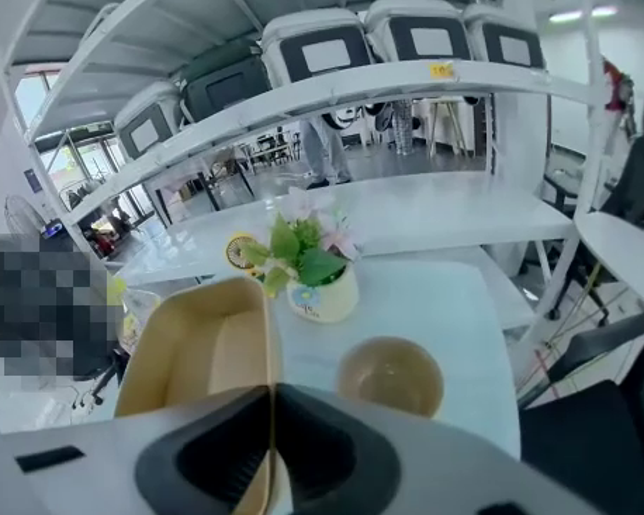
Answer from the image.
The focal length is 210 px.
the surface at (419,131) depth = 3.630 m.
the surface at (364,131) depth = 4.013 m.
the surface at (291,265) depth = 0.295 m.
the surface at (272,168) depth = 4.057 m.
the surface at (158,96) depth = 0.461 m.
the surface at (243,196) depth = 2.864 m.
